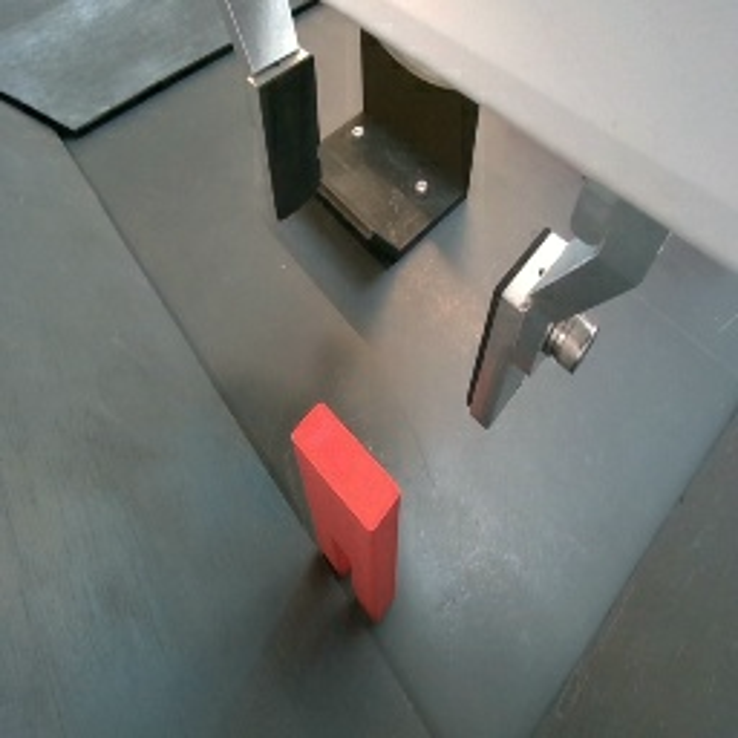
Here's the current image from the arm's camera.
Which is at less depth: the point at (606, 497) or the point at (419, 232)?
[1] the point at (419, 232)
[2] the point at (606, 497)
[2]
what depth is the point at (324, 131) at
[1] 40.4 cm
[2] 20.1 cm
[1]
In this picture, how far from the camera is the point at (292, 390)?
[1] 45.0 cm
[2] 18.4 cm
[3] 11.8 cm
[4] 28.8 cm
[4]
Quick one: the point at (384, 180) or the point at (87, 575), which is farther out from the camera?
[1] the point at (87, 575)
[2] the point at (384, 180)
[2]
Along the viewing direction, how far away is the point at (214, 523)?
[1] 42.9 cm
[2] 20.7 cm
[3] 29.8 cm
[2]
